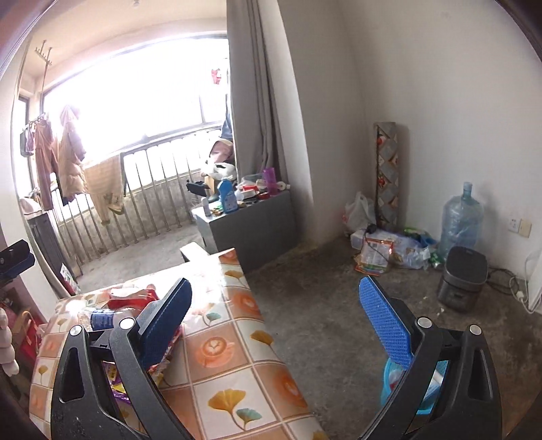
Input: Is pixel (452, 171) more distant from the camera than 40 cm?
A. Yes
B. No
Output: A.
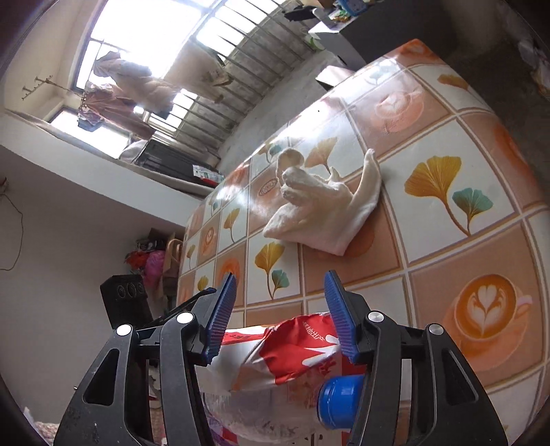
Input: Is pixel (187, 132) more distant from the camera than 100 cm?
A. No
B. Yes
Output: B.
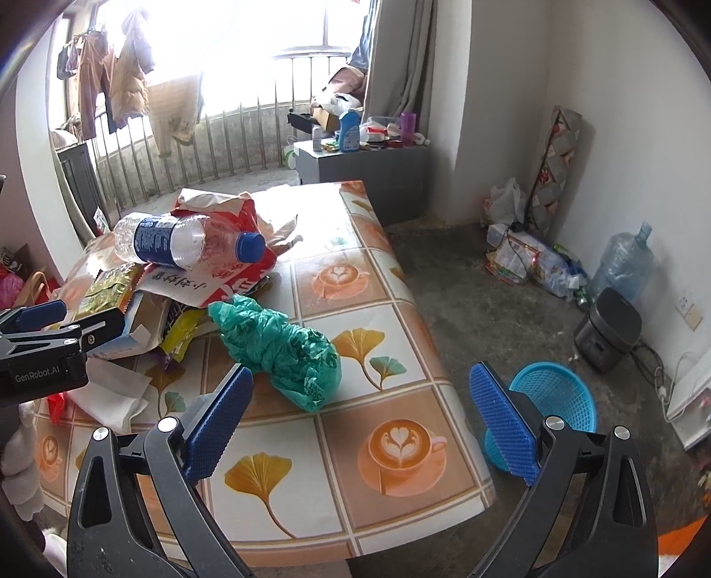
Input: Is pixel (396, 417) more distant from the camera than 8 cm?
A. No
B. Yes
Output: B.
